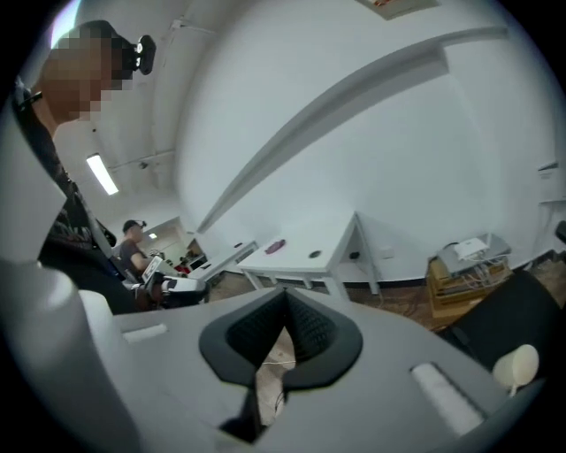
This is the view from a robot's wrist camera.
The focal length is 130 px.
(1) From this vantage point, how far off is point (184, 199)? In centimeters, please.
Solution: 275.7 cm.
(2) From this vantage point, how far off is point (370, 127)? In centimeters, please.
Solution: 57.0 cm.
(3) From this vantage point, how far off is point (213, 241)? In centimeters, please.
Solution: 290.5 cm.
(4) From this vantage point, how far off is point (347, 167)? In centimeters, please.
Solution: 75.4 cm.
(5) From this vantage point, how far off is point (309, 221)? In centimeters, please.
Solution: 110.6 cm.
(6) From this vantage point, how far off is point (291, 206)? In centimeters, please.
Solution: 115.9 cm.
